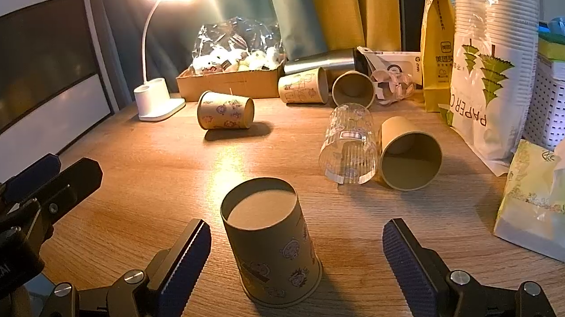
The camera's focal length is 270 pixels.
> As seen in the photo, which lies farther from the camera: the printed paper cup or the wooden table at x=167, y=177? Reply in plain English.
Checking the printed paper cup against the wooden table, the farther from the camera turns out to be the wooden table.
> What's the distance from my viewpoint to the lit desk lamp? Reply in plain English.
The z-distance from the camera to the lit desk lamp is 578 millimetres.
> Before I do anything, I need to know how wide the printed paper cup is. Reply in plain English.
The printed paper cup measures 54 millimetres across.
